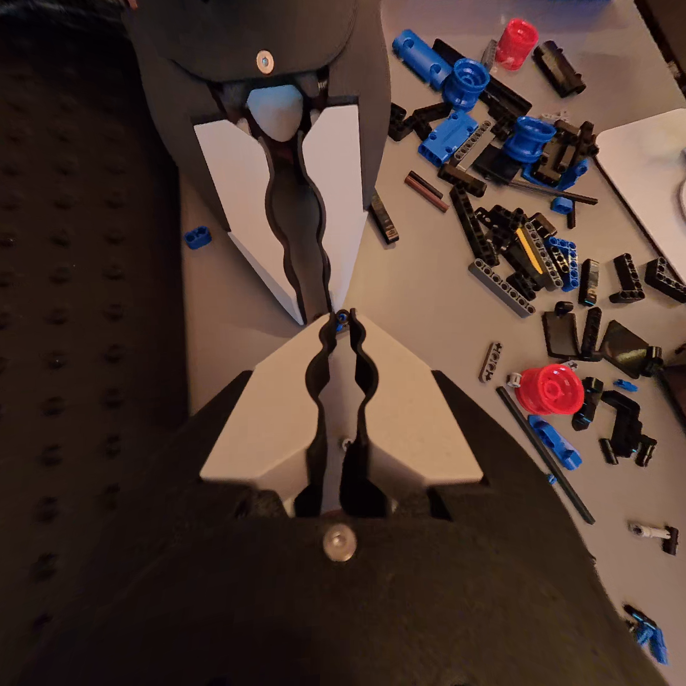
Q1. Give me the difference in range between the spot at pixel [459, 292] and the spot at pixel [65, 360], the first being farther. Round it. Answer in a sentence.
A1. Compared with the spot at pixel [65, 360], the spot at pixel [459, 292] is farther from the lens by 7 centimeters.

